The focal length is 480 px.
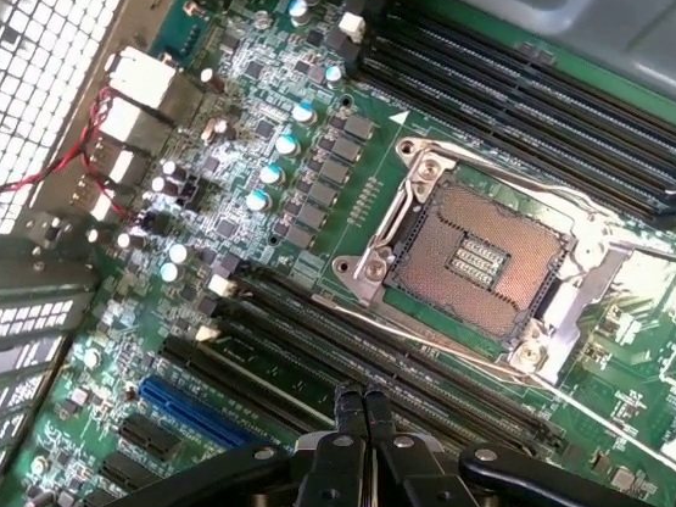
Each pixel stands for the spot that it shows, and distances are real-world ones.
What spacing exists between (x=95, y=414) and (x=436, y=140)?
0.196 meters

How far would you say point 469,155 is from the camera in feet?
0.644

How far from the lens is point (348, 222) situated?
0.203m

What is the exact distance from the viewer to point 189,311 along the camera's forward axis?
0.212 metres

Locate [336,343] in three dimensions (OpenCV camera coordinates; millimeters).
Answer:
(-1, 37, 198)

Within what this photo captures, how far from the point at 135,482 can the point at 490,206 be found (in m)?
0.192

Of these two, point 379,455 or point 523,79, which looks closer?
point 379,455

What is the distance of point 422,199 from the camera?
0.651 feet

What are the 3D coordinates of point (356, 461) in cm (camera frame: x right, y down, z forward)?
(0.4, 4.4, 9.9)

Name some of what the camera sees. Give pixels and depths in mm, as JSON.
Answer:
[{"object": "open processor socket", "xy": [474, 257], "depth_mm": 196}]

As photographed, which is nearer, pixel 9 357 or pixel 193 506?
pixel 193 506

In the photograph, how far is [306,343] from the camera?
0.203 m

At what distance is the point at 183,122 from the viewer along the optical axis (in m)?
0.211

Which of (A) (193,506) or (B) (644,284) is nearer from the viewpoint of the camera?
(A) (193,506)

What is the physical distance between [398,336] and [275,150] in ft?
0.312

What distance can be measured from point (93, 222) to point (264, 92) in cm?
9.6

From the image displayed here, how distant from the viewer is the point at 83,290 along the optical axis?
0.208 metres

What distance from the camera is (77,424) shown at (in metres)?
0.217
